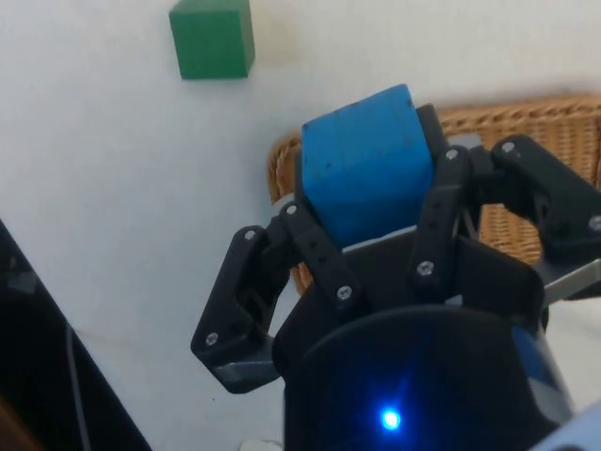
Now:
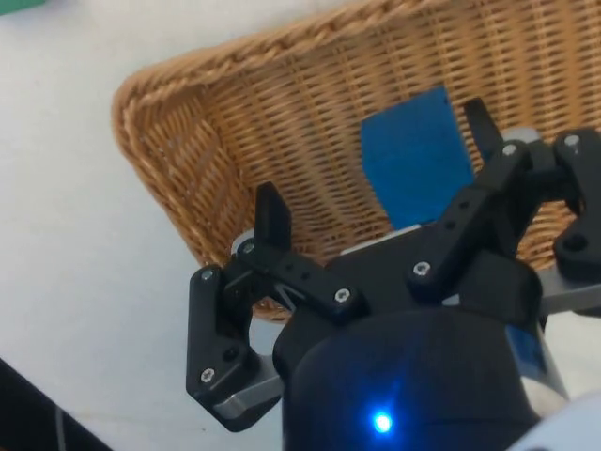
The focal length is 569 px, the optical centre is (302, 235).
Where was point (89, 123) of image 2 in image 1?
[219, 149]
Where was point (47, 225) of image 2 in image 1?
[155, 214]
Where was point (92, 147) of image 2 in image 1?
[214, 165]
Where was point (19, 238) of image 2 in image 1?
[128, 221]
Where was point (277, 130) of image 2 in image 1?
hidden
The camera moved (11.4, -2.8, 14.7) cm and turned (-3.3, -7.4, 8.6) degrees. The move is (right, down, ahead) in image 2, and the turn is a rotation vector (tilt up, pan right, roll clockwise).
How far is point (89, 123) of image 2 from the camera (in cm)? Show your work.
Same point in image 1: (219, 149)
Lens distortion: small
Corrected for the turn = (219, 149) rotated by (3.3, 7.4, -8.6) degrees = (278, 124)
Parallax in x = 278 − 89 = 189 px
Pixels from centre = 278 − 302 = -24 px
Depth = (focal length × move right − pixels from centre × move ahead) ÷ parallax = (569 × 11.4 − (-24) × 14.7) ÷ 189 = (6486.6 − (-352.8)) ÷ 189 = 6839.4 ÷ 189 = 36.2 cm
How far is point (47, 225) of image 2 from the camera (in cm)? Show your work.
Same point in image 1: (155, 214)
Lens distortion: small
Corrected for the turn = (155, 214) rotated by (3.3, 7.4, -8.6) degrees = (227, 198)
Parallax in x = 227 − 47 = 180 px
Pixels from centre = 227 − 302 = -75 px
Depth = (focal length × move right − pixels from centre × move ahead) ÷ parallax = (569 × 11.4 − (-75) × 14.7) ÷ 180 = (6486.6 − (-1102.5)) ÷ 180 = 7589.1 ÷ 180 = 42.2 cm
